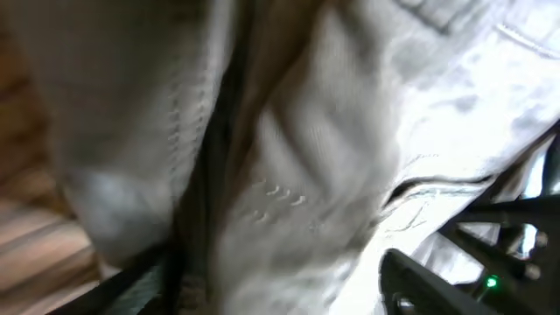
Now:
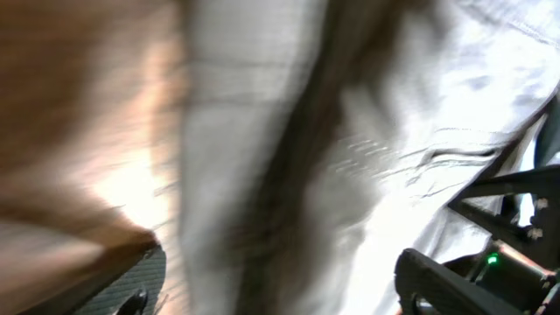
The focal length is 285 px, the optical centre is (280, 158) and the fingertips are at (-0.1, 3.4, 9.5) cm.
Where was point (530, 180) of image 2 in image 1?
[529, 210]
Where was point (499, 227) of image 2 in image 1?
[492, 258]
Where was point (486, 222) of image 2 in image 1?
[478, 253]
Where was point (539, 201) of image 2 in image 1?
[539, 234]
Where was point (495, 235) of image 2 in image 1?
[487, 268]
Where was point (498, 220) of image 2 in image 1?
[493, 250]
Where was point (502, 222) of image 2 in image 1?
[497, 254]
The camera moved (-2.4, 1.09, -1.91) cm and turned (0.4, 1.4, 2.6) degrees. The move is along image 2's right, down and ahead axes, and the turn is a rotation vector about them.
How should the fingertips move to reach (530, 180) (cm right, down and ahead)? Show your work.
In image 1: (529, 210)
Lens distortion: small
With the camera's turn undone = (529, 210) rotated by (-0.4, -1.4, -2.6) degrees = (519, 200)
Parallax in y = 200 - 180 = 20 px
Pixels from centre = 200 - 158 = 42 px
Depth = (focal length * move down - pixels from centre * move ahead) / parallax = (285 * 1.09 - 42 * (-1.91)) / 20 = (310.65 - (-80.22)) / 20 = 390.87 / 20 = 19.5 cm
Right of the camera: about 17.3 cm
Down from the camera: about 1.6 cm
From the fingertips = (right, down, depth) - fingertips = (17.3, 1.6, 19.5) - (-0.1, 3.4, 9.5) = (17.4, -1.8, 10.0) cm
Is that point where the fingertips would close? no
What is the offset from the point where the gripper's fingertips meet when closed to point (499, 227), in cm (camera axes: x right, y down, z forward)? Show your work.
In image 1: (492, 258)
Lens distortion: small
With the camera's turn undone = (492, 258) rotated by (-0.4, -1.4, -2.6) degrees = (486, 249)
Parallax in y = 249 - 227 = 22 px
Pixels from centre = 249 - 158 = 91 px
Depth = (focal length * move down - pixels from centre * move ahead) / parallax = (285 * 1.09 - 91 * (-1.91)) / 22 = (310.65 - (-173.81)) / 22 = 484.46 / 22 = 22.0 cm
Right of the camera: about 17.1 cm
Down from the camera: about 5.4 cm
From the fingertips = (right, down, depth) - fingertips = (17.1, 5.4, 22.0) - (-0.1, 3.4, 9.5) = (17.2, 2.0, 12.5) cm
Is that point where the fingertips would close? no
